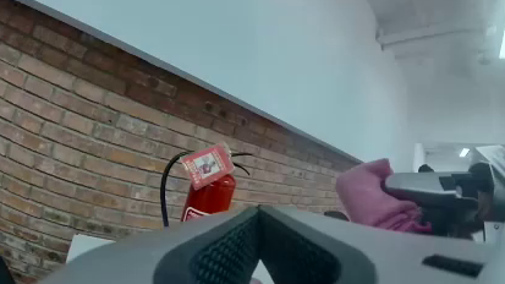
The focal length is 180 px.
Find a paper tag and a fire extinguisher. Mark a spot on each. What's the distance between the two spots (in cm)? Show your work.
Paper tag: pixel (207, 164), depth ~ 48.0 cm
Fire extinguisher: pixel (210, 200), depth ~ 46.8 cm
Difference across the image ~ 9.8 cm
Depth difference = 48.0 - 46.8 = 1.2 cm
Total distance = sqrt(difference across the image**2 + depth difference**2) = sqrt(9.8**2 + 1.2**2) = 9.9 cm
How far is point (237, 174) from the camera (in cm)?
88.3
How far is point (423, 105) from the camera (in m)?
2.692
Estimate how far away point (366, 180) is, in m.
0.184
